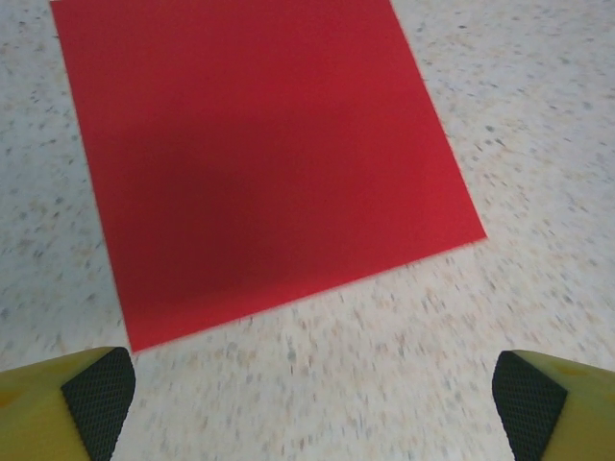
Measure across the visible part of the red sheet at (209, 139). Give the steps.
Real span ≈ 18.8 cm
Endpoints: (92, 177), (418, 73)
Apparent span = √((418 − 92)² + (177 − 73)²) = 342 px
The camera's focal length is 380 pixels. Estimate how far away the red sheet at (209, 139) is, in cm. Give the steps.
Distance from the camera = focal length × real span / apparent span = 380 × 18.8 / 342 = 20.9 cm
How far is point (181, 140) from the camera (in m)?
0.193
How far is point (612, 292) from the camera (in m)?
0.208
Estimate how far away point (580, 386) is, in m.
0.069
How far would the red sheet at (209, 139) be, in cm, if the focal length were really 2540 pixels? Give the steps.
Distance from the camera = focal length × real span / apparent span = 2540 × 18.8 / 342 = 139.6 cm
